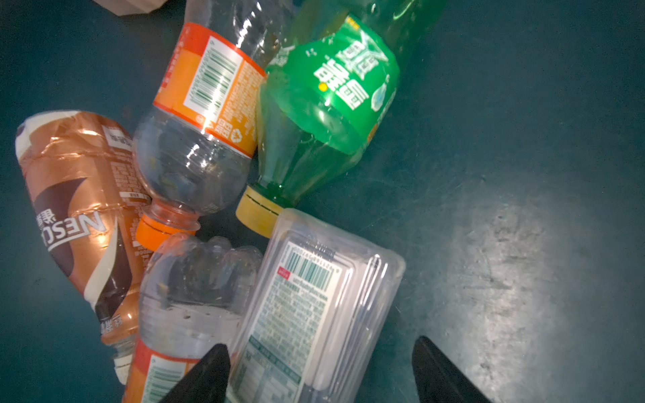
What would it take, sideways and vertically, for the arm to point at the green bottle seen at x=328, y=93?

0.005m right / 0.089m up

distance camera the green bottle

0.091m

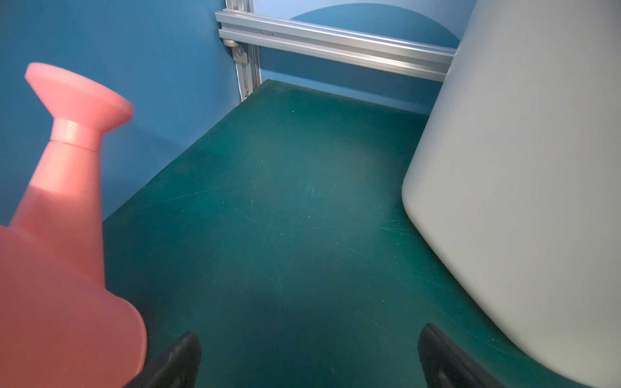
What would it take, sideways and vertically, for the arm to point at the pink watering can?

0.101m left / 0.002m up

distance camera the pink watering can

0.094m

